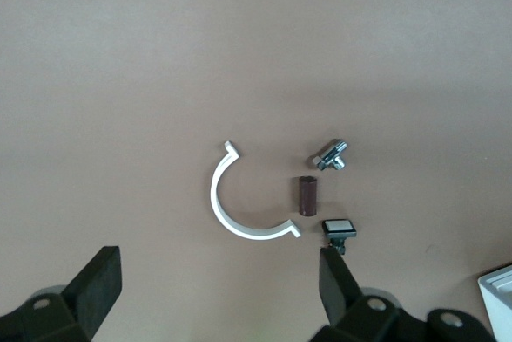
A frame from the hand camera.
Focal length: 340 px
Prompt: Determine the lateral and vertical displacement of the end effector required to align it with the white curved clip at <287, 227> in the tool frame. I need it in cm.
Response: You'd move 8.7 centimeters to the right and 12.0 centimeters down.

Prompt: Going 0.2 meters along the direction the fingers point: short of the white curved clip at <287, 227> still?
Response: Yes

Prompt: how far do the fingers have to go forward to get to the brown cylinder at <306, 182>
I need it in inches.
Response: 14.8 inches along the approach axis.

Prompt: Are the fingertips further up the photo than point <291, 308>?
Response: Yes.

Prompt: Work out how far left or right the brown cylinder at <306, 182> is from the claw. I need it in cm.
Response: I'd say 11.5 centimeters to the right.

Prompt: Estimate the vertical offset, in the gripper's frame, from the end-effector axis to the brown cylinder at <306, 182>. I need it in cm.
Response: The up/down offset of the brown cylinder at <306, 182> from the tool axis, in the gripper's own frame, is 4.1 centimeters down.

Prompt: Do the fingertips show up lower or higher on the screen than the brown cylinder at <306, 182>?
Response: In the picture, the fingertips appear lower than the brown cylinder at <306, 182>.

